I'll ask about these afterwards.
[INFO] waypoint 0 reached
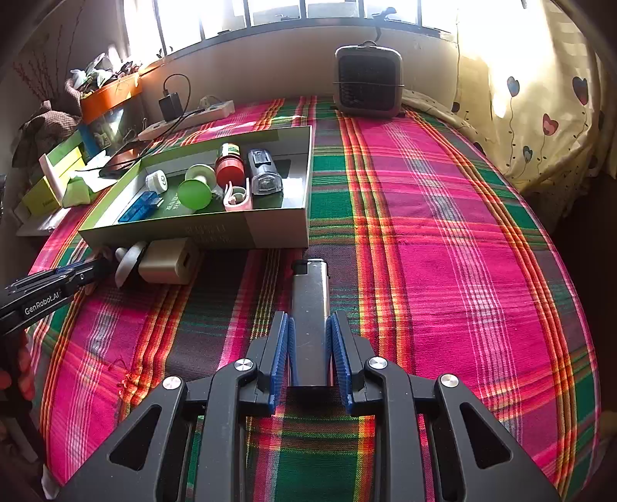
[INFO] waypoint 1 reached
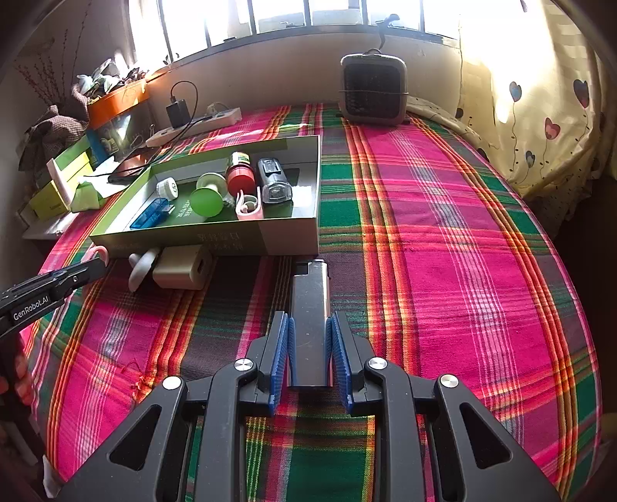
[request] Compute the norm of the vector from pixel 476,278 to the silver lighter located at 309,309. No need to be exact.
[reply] roughly 0.12 m
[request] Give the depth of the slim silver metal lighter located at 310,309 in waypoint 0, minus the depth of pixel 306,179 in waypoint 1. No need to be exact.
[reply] -0.12 m
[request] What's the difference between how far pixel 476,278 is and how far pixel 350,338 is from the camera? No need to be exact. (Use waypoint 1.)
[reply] roughly 0.05 m
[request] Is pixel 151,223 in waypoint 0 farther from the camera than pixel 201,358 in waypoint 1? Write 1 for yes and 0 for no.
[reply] 1
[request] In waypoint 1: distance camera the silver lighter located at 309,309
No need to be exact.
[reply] roughly 0.12 m
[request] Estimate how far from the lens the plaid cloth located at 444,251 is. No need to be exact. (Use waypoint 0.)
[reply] roughly 0.15 m
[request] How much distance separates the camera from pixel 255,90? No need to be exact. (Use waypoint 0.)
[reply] roughly 0.49 m
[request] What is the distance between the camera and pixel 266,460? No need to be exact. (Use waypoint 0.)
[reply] roughly 0.08 m
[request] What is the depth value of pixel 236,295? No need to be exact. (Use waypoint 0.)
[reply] roughly 0.14 m
